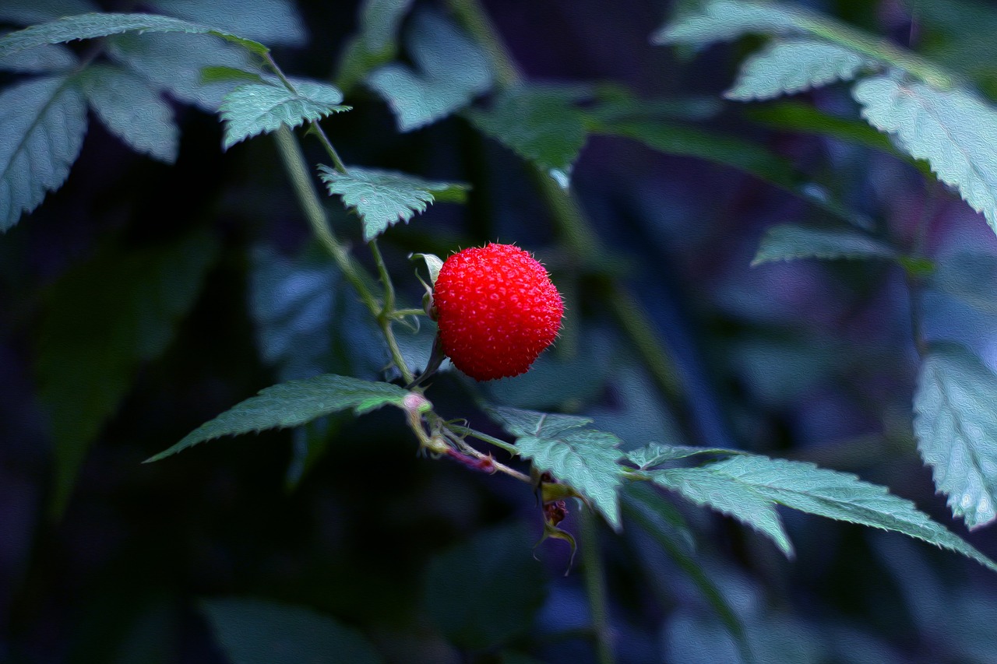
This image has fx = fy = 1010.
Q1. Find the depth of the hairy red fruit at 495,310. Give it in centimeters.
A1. 12.7 centimeters

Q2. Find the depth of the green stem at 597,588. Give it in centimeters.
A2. 19.0 centimeters

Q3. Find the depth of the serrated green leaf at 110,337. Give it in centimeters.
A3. 18.4 centimeters

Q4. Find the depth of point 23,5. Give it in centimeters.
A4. 16.4 centimeters

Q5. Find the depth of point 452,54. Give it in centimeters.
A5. 21.6 centimeters

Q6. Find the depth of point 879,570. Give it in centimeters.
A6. 25.9 centimeters

